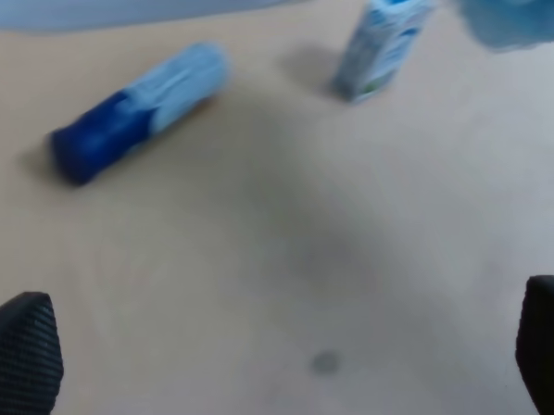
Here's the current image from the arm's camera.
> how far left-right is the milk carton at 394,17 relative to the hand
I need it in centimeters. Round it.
right by 11 cm
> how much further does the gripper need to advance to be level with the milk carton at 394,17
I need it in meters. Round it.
0.43 m
